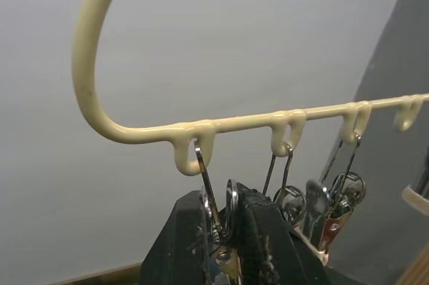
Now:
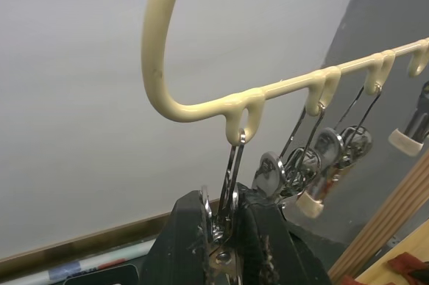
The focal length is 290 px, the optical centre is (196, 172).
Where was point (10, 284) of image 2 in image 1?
out of view
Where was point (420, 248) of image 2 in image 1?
out of view
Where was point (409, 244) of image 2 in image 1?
out of view
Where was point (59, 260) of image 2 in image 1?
out of view
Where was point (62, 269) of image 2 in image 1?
out of view
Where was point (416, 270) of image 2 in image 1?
out of view
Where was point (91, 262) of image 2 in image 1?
out of view
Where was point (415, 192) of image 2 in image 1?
out of view
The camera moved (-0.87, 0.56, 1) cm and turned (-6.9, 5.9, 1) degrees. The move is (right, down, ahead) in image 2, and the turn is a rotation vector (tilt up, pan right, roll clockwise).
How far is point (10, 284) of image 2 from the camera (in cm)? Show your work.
Match in image 1: out of view, so can't triangulate
Estimated depth ~ 82.5 cm
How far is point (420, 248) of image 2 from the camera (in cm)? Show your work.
Match in image 1: out of view, so can't triangulate
Estimated depth ~ 40.6 cm
